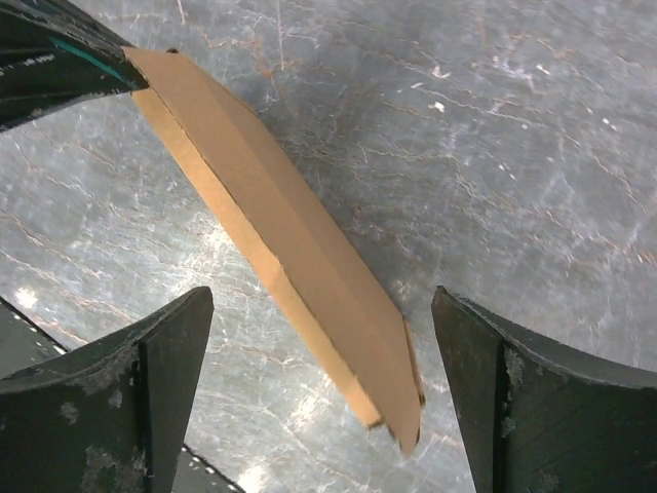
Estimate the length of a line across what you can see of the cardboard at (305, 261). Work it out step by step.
True size ≈ 20.4 cm
Edge pixels: (156, 51), (419, 422)
Apparent size = √((419 − 156)² + (422 − 51)²) = 455 px
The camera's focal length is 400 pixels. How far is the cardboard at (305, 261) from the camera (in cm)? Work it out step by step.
Distance = focal length × true size ÷ apparent size = 400 × 20.4 ÷ 455 = 17.9 cm
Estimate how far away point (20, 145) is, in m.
0.34
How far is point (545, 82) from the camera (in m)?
0.28
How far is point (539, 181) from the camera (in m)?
0.29
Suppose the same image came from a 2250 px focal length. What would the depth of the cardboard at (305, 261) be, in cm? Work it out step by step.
Distance = focal length × true size ÷ apparent size = 2250 × 20.4 ÷ 455 = 100.9 cm
